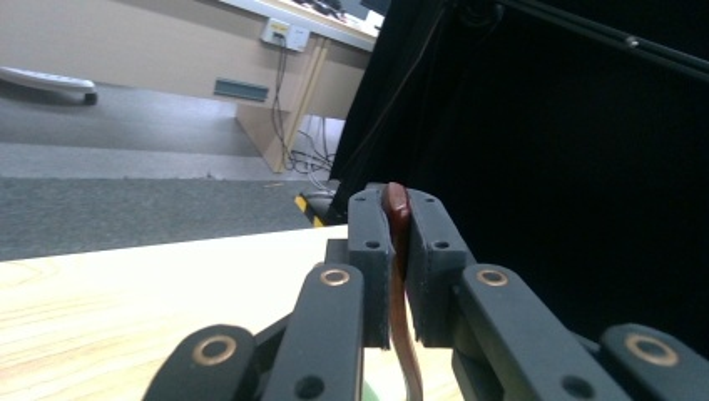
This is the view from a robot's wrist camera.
Question: Figure out whether point <390, 144> or point <79, 72> is nearer the camera.
Answer: point <79, 72>

Question: Order point <686, 102> and point <343, 314> by distance to the camera: which is closest?
Answer: point <343, 314>

Question: Which is at less depth: point <112, 87> or point <557, 358>?
Answer: point <557, 358>

